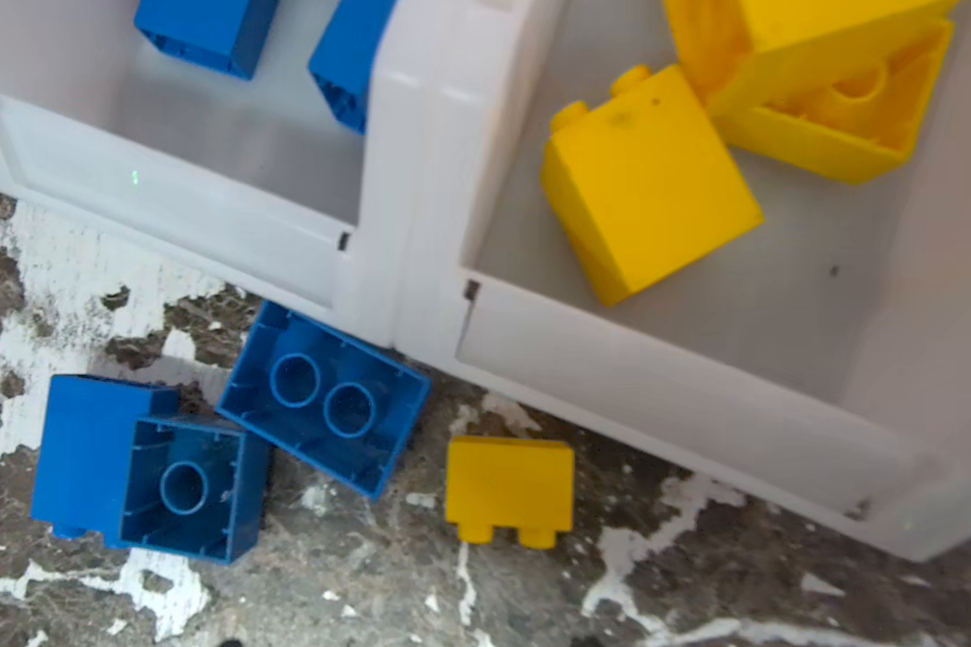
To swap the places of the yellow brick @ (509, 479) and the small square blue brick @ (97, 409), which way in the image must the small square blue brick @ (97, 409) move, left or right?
right

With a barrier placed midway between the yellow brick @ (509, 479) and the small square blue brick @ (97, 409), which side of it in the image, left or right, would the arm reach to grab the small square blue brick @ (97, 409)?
left

